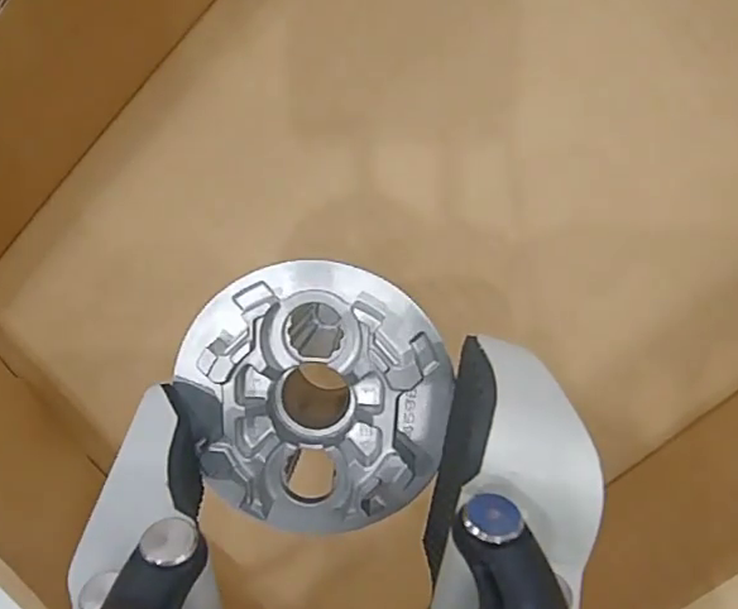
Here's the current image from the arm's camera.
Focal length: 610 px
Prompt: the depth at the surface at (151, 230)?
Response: about 8.2 in

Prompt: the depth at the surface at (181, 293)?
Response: about 8.3 in

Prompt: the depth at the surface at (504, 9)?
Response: about 7.2 in

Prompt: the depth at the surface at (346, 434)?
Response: about 4.7 in

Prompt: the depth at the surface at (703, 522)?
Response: about 6.1 in

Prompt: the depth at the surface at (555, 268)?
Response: about 7.6 in

